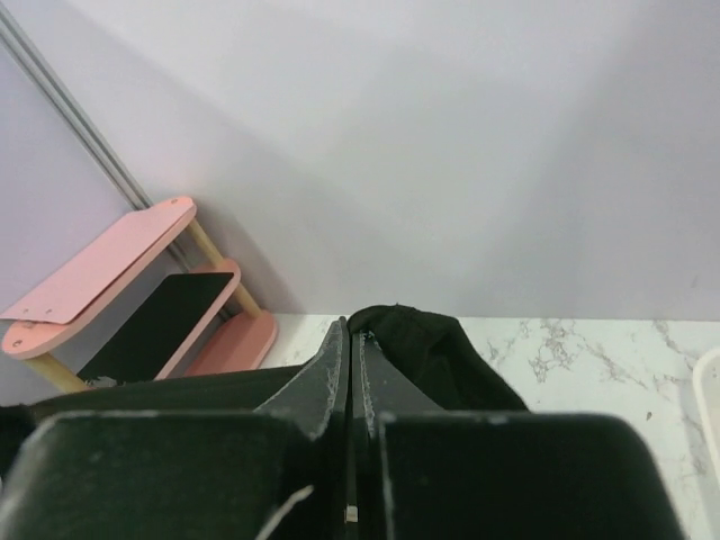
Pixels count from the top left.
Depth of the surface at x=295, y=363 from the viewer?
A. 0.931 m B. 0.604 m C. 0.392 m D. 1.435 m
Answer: A
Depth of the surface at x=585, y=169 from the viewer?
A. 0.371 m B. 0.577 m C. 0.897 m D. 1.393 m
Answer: B
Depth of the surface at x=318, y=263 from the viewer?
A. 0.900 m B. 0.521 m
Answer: A
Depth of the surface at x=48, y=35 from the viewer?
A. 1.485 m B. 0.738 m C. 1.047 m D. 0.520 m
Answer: B
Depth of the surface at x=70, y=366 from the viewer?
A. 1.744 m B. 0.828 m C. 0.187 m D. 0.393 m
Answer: B
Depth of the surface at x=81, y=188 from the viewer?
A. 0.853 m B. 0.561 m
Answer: A
